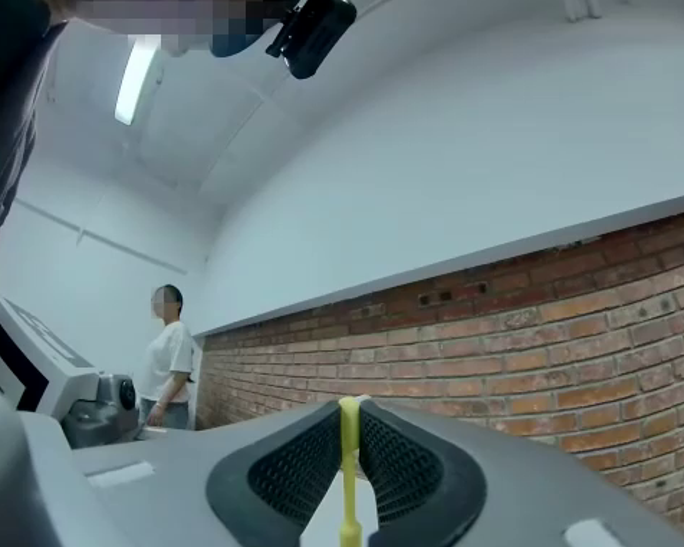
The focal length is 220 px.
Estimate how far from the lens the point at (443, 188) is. about 0.629 meters
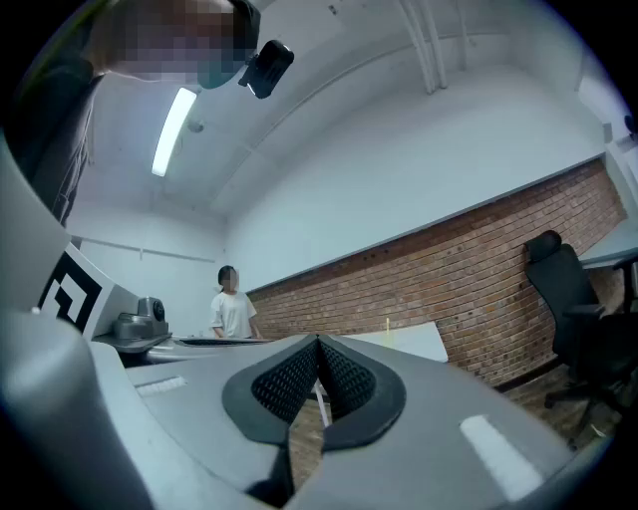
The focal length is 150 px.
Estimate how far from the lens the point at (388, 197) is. about 1.057 meters
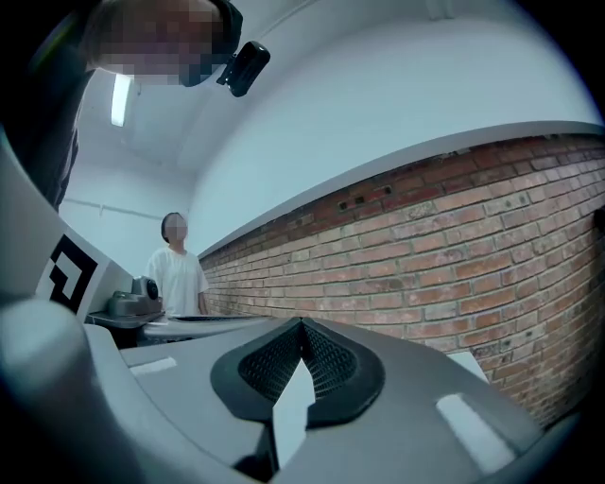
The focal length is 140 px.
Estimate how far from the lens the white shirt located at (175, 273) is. about 0.698 meters
